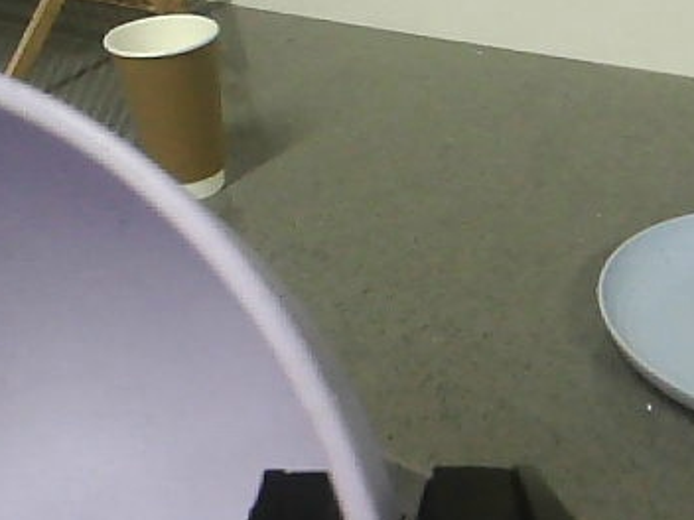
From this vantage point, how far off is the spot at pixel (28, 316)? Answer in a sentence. Measured from the camera, the spot at pixel (28, 316) is 0.155 m away.
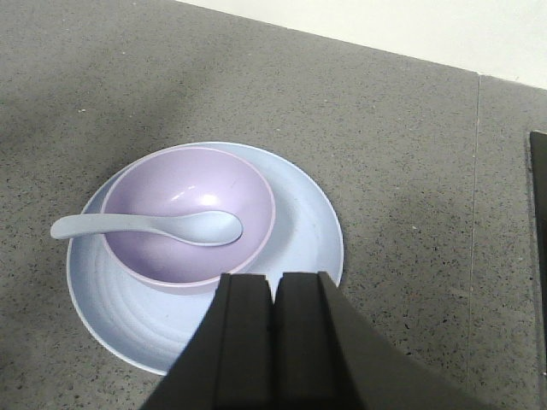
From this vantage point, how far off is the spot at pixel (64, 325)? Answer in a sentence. Measured from the camera, the spot at pixel (64, 325) is 0.327 m away.
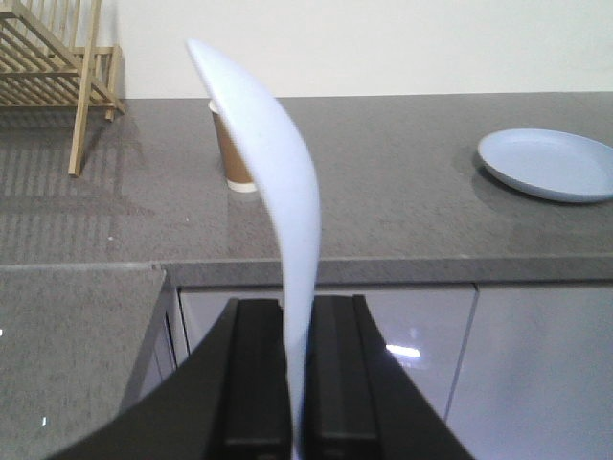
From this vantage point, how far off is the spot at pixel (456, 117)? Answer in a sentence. Measured from the camera, the spot at pixel (456, 117) is 0.972 m away.
